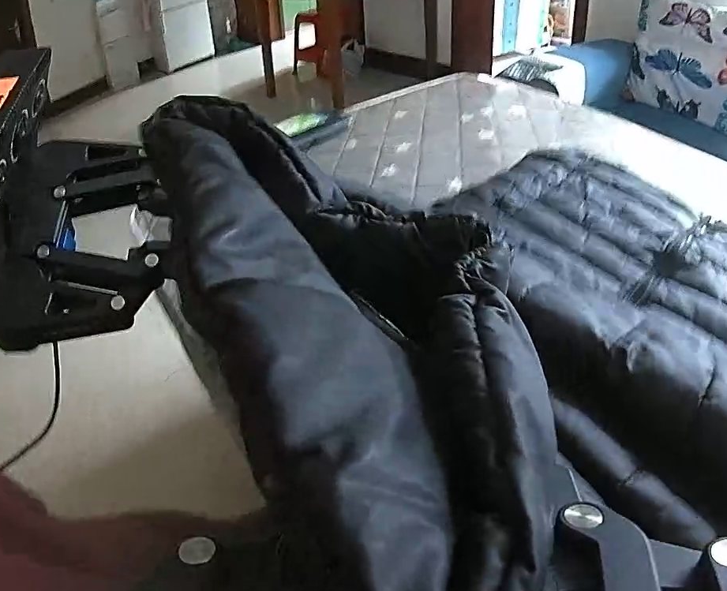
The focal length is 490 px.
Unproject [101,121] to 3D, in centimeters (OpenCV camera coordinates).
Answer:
(-185.3, -113.9, 282.4)

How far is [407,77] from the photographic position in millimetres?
2676

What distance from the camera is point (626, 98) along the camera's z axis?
152.4 centimetres

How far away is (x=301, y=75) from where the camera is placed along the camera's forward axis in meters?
2.90

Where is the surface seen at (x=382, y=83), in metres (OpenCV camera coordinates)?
(0.073, -1.225, 2.623)

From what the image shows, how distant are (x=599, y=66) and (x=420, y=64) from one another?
137.6 centimetres

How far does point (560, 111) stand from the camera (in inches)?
28.36

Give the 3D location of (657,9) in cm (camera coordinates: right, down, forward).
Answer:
(102.2, -106.4, 129.8)

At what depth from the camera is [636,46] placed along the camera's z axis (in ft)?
4.62

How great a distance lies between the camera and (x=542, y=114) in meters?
0.71

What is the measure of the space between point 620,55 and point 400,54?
149.3 cm

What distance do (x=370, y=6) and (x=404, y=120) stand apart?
234.6 centimetres

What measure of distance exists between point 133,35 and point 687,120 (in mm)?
3867

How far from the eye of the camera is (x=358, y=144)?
677 mm

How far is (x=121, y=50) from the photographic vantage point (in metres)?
3.21

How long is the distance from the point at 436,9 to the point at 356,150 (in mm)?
2129

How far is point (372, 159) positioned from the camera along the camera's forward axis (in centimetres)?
63.9

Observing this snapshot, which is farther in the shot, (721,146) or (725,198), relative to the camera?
(721,146)

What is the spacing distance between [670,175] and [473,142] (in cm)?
28.6
